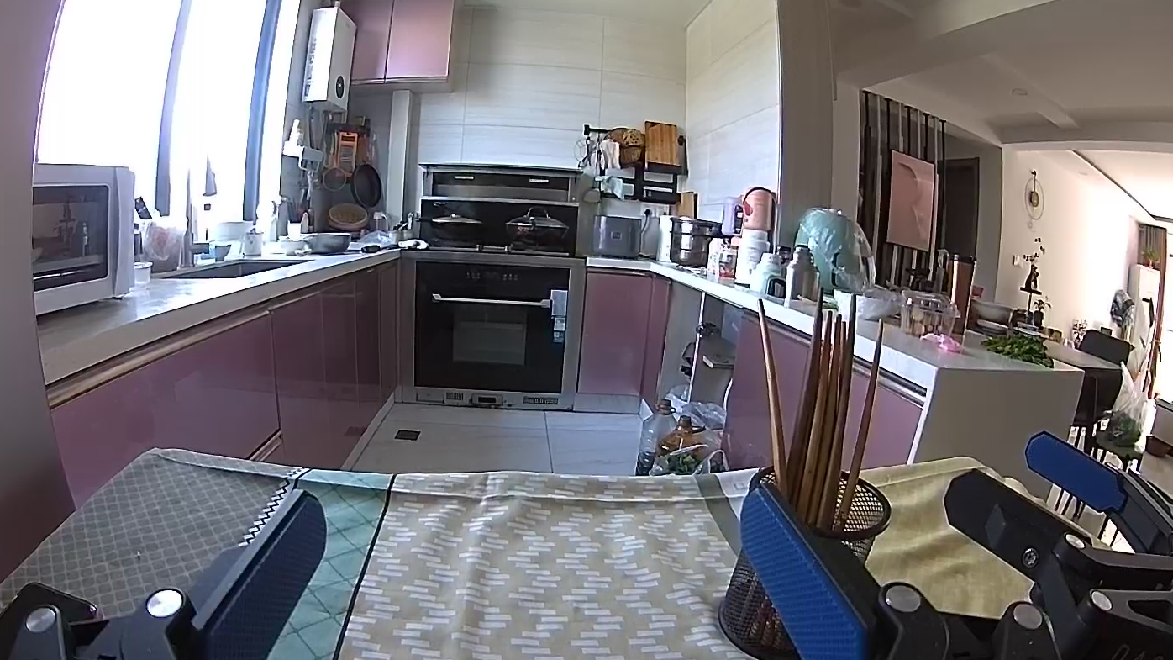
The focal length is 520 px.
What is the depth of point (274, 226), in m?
2.15
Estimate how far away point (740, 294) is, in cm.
144.6
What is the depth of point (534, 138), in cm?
286.3
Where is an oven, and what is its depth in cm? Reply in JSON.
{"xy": [493, 322], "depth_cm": 254.8}
